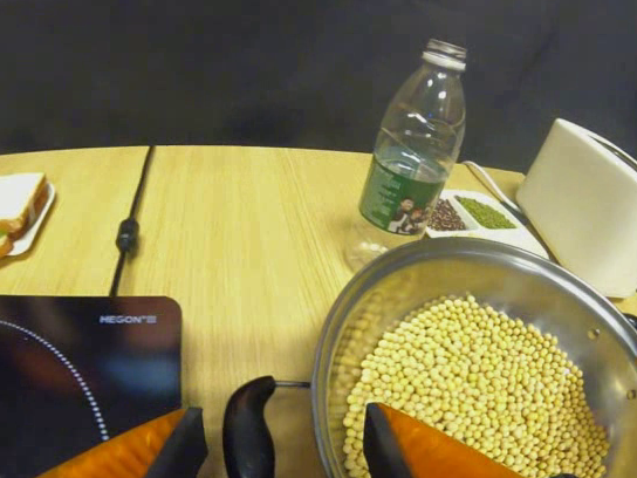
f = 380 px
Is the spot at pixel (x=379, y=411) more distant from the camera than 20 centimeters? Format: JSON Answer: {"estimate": false}
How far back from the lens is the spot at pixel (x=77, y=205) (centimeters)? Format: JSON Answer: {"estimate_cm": 33.2}
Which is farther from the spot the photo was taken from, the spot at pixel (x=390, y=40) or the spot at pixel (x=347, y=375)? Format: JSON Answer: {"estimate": "spot at pixel (x=390, y=40)"}
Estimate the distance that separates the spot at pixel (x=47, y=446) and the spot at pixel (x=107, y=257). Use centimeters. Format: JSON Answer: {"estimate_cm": 20.2}
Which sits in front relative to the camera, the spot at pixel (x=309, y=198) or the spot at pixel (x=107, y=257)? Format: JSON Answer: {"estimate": "spot at pixel (x=107, y=257)"}
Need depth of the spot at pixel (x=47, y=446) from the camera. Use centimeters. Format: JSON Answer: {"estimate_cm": 11.7}
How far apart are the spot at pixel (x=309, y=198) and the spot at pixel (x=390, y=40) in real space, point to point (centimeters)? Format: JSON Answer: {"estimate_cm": 28.3}
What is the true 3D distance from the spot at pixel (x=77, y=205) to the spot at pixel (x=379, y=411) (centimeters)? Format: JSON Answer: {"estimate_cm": 36.0}
